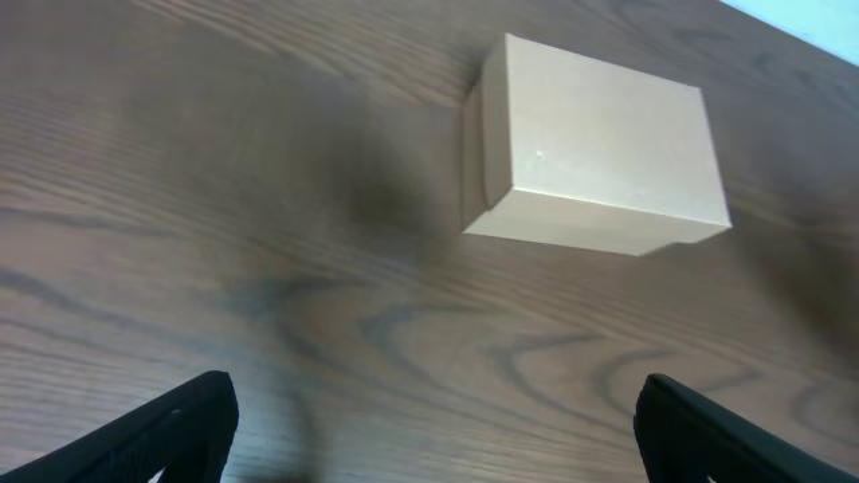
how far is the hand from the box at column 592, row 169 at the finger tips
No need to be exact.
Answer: 27 cm
